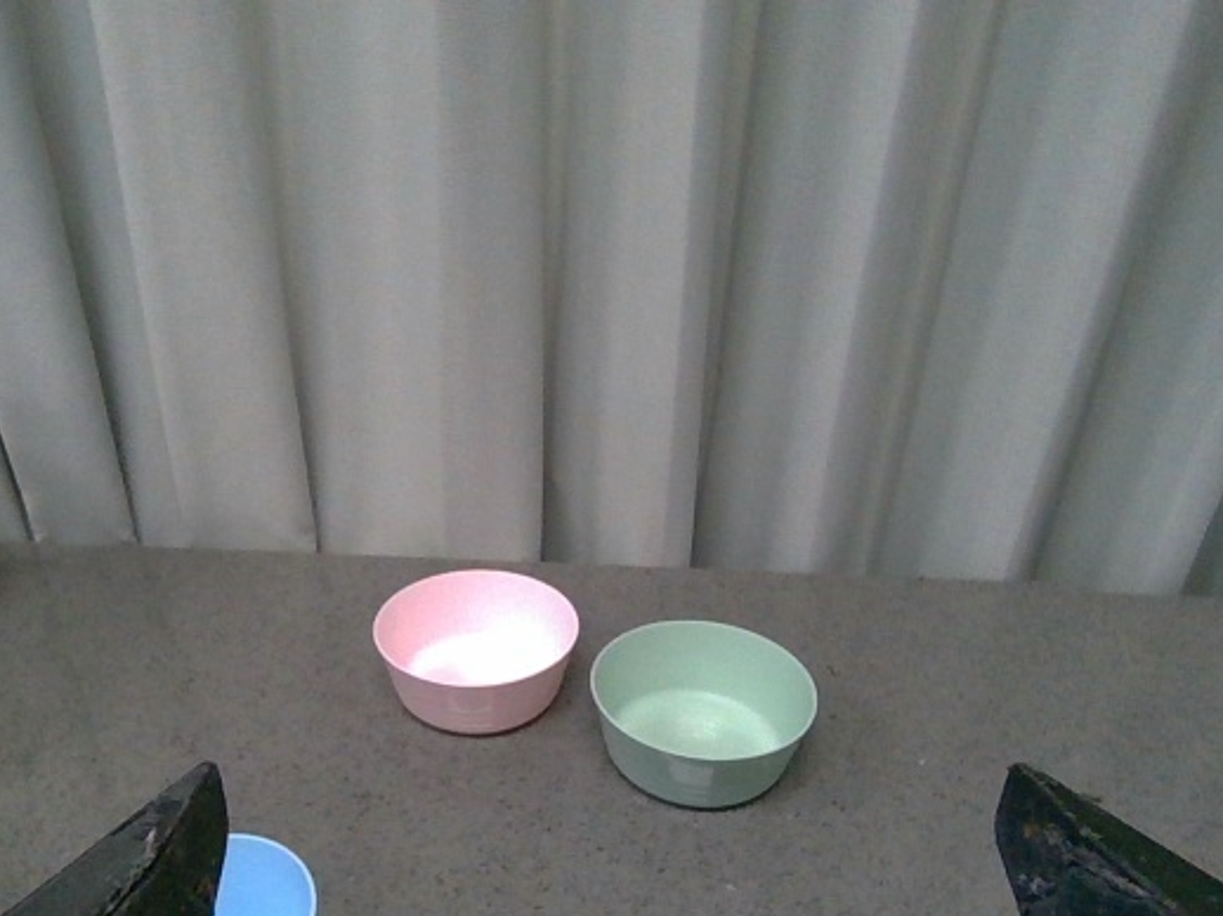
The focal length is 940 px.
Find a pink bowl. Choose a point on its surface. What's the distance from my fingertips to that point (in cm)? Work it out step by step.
Where the fingertips would meet: pixel (590, 789), depth ≈ 10.0 cm
Pink bowl: pixel (475, 643), depth ≈ 60.7 cm
Ahead = object depth - fingertip depth = 60.7 - 10.0 = 50.7 cm
Right of the fingertips ≈ -3.4 cm
Down from the fingertips ≈ 2.0 cm
Total distance = √(ahead² + right² + down²) = √(50.7² + (-3.4)² + 2.0²) = 50.9 cm
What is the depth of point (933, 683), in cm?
57.9
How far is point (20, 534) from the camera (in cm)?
73.4
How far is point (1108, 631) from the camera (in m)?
0.627
